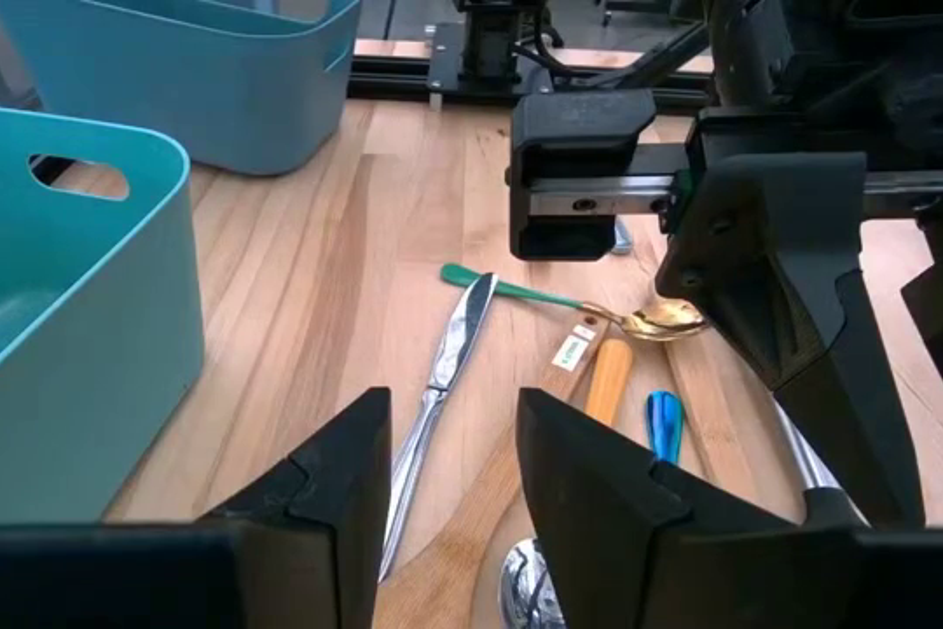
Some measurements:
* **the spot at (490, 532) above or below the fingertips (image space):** below
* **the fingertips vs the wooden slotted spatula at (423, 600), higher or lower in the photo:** higher
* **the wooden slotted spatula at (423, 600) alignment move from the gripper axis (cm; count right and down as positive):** [-0.4, 12.3]
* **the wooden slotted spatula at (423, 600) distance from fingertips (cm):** 14.4
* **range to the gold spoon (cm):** 32.2
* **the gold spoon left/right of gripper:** right
